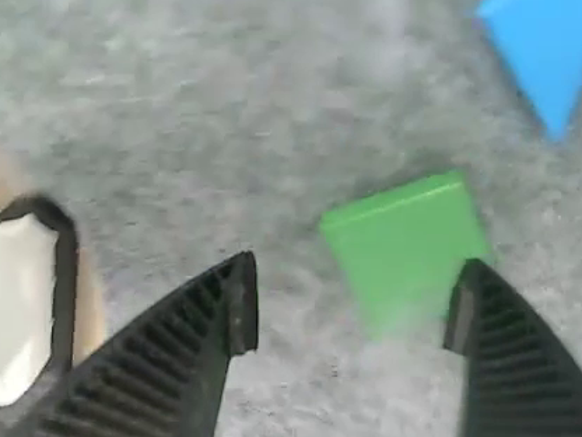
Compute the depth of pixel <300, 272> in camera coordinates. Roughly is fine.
17 cm
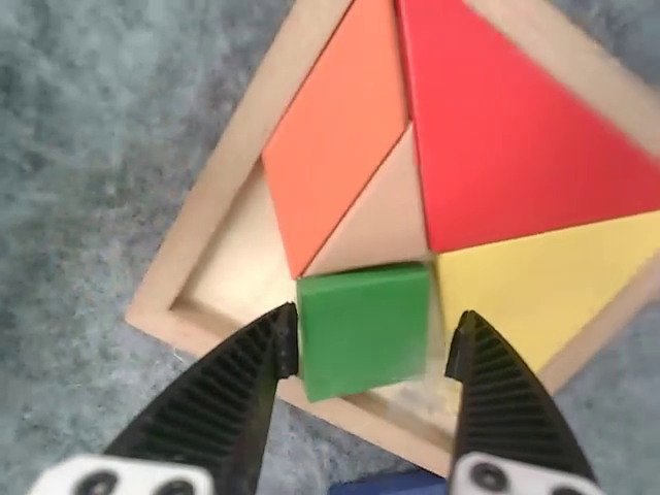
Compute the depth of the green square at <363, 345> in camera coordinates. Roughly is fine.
13 cm
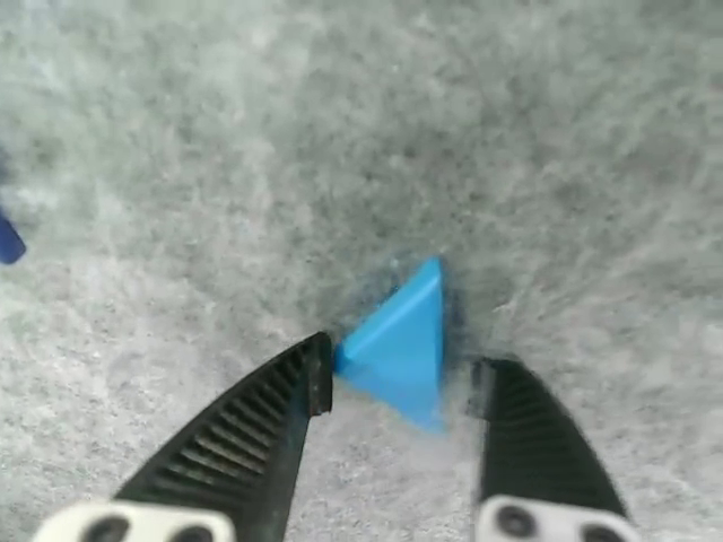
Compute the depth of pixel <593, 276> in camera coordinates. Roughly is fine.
10 cm
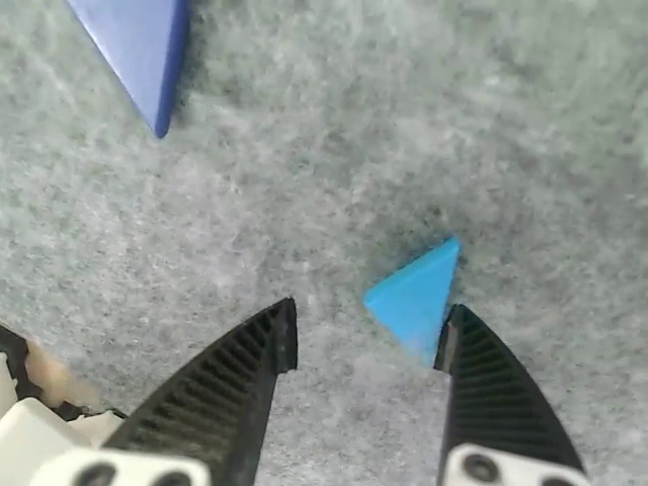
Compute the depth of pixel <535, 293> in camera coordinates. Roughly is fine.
15 cm
